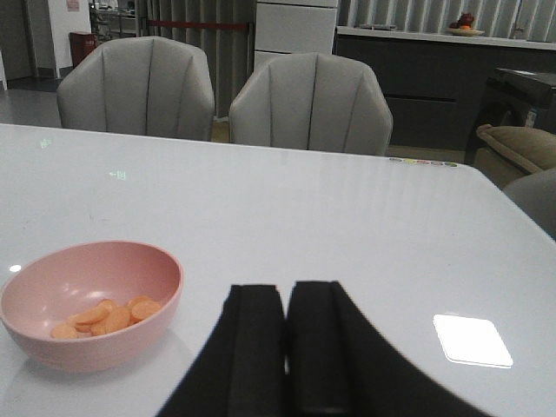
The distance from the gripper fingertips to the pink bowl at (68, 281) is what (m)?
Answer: 0.325
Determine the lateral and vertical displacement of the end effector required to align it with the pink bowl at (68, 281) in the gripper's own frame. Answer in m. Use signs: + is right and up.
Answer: [-0.187, -0.131]
